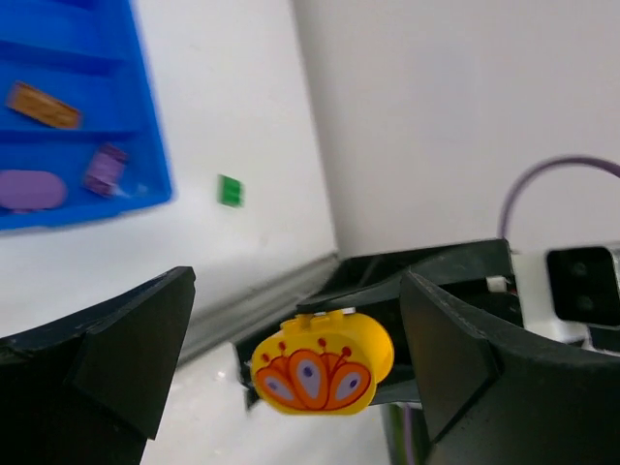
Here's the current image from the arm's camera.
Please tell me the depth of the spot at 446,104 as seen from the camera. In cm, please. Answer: 70.7 cm.
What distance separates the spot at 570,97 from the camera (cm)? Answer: 59.2 cm.
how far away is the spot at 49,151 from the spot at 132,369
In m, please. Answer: 0.421 m.
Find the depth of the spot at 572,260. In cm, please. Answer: 20.5 cm.
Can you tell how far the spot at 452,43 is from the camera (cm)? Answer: 67.8 cm.
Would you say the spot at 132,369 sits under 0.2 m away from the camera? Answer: Yes.
